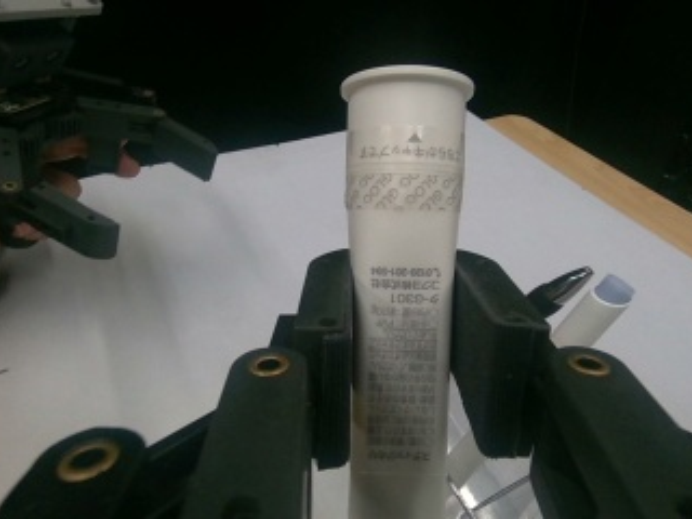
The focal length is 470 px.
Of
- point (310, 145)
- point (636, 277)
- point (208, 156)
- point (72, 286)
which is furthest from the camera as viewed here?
point (310, 145)

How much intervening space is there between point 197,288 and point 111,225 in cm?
12.8

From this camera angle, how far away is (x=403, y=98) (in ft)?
0.25

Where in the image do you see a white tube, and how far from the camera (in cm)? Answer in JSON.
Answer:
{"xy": [405, 249], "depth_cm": 7.8}

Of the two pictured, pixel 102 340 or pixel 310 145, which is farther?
pixel 310 145

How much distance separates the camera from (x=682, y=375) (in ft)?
0.97

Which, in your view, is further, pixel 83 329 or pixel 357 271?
pixel 83 329

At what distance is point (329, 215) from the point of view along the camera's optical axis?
409 mm

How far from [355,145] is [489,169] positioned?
1.409ft

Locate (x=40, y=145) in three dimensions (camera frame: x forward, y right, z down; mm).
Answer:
(237, -155, -58)

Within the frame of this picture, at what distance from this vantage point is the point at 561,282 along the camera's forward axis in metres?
0.17

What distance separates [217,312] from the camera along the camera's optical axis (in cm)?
31.8

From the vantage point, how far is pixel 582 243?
393 millimetres

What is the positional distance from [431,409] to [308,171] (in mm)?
401

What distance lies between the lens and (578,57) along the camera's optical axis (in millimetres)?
1358

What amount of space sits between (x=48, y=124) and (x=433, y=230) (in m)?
0.25

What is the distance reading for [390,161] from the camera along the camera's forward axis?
0.253 ft

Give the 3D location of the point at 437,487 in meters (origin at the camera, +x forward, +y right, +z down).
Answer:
(0.082, 0.016, 0.040)
